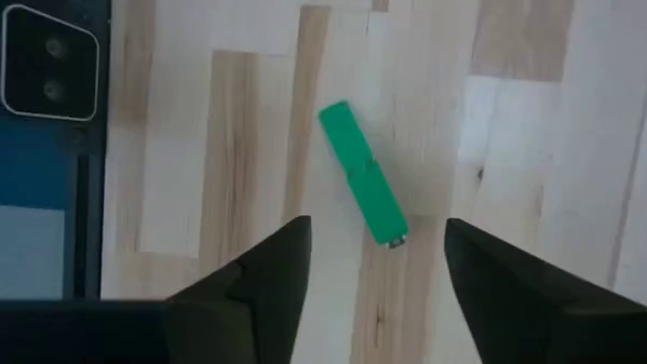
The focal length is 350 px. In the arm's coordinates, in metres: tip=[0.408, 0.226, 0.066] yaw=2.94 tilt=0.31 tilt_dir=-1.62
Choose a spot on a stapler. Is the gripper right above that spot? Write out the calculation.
Stapler: at (363, 187)
Spot straight below the gripper: (374, 203)
Gap right in the image ≈ -0.005 m
Gap up in the image ≈ 0.009 m
Image right, in the arm's axes = (cos(yaw), sin(yaw)) = (cos(2.94), sin(2.94)) = (-0.980, 0.200)
Image up, in the arm's axes = (-sin(yaw), cos(yaw)) = (-0.200, -0.980)
Move = gap right · image right + gap up · image up = -0.005 · (-0.980, 0.200) + 0.009 · (-0.200, -0.980) = (0.003, -0.010) m
Goal = tip + move = (0.408, 0.226) + (0.003, -0.010) = (0.411, 0.216) m
Distance to move = √(0.003² + (-0.010)²) = 0.010 m
Lined up (within 0.02 m)? 0.010 < 0.02, so yes
